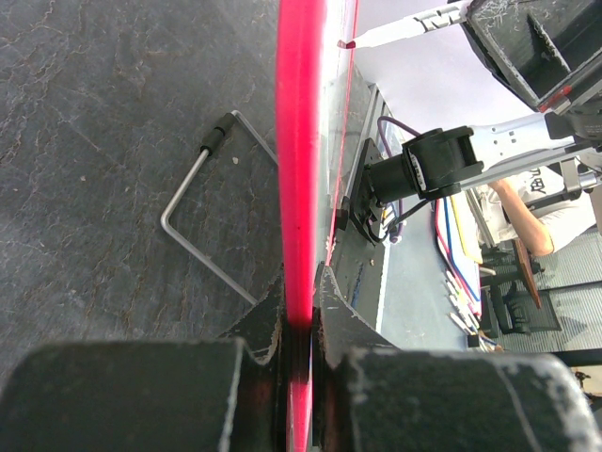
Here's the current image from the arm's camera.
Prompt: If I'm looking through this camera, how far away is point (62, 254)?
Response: 19 cm.

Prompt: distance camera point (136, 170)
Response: 24 cm.

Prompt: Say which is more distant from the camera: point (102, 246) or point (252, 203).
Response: Point (252, 203).

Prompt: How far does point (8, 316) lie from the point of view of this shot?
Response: 16 cm.

